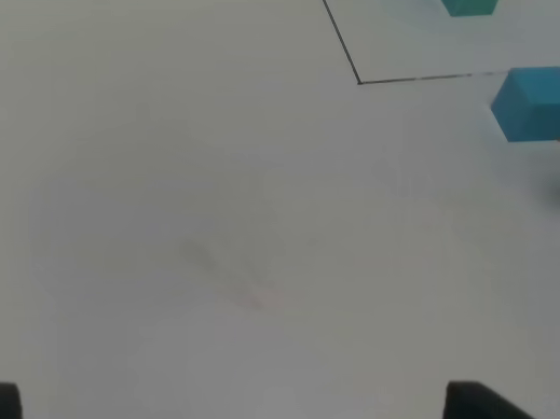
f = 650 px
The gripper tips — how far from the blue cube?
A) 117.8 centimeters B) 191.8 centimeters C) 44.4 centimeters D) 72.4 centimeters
C) 44.4 centimeters
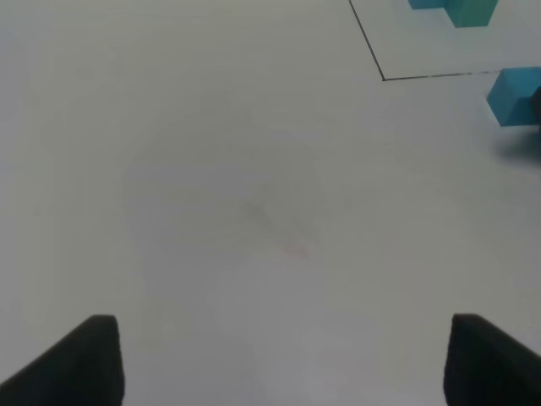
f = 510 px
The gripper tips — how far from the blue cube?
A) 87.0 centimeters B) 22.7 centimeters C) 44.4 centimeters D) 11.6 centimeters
C) 44.4 centimeters
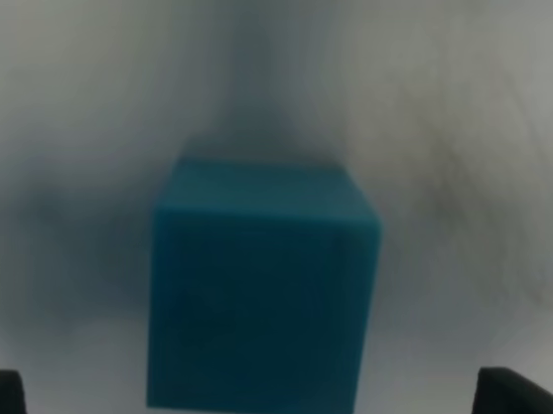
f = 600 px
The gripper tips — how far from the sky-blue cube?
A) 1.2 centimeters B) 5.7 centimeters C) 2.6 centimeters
C) 2.6 centimeters
